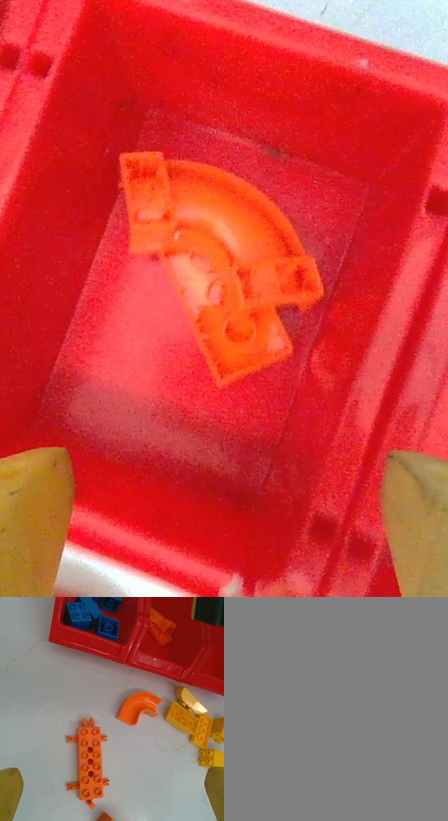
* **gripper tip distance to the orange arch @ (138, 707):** 21.8 cm
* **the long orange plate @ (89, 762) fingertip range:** 16.6 cm
